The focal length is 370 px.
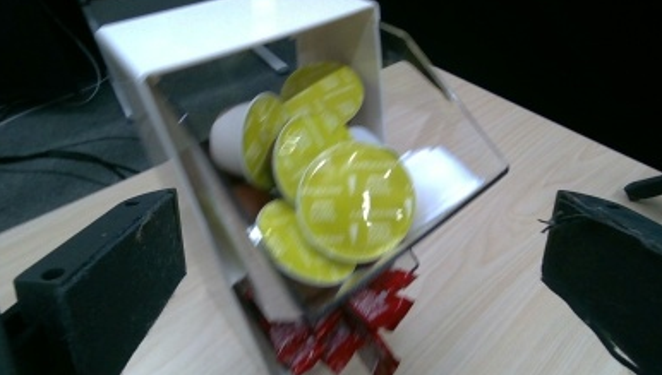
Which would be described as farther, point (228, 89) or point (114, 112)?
point (114, 112)

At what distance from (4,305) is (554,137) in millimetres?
684

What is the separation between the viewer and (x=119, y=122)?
1665 millimetres

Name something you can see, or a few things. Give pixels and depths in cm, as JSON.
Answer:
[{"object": "box", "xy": [234, 29], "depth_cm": 18.6}, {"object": "yellow lids", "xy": [357, 202], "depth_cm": 16.9}, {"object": "red sachets", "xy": [345, 329], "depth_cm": 24.0}]

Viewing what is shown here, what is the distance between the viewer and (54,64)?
1587mm

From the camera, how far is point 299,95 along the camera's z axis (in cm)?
23.8

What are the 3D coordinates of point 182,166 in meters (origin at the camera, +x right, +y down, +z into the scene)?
(-0.071, -0.010, 0.178)

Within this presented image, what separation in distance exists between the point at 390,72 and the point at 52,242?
0.400 meters

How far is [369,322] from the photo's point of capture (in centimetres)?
22.4

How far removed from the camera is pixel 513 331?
33.2 cm

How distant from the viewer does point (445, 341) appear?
326mm

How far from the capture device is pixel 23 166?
1.445 meters

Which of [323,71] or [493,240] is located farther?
[493,240]

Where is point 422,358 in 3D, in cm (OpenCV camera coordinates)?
(7.8, 14.5, 31.5)

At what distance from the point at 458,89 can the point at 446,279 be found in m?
0.382

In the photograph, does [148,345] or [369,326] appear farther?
[148,345]

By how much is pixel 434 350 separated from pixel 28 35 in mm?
1932

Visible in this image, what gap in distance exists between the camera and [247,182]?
211 mm
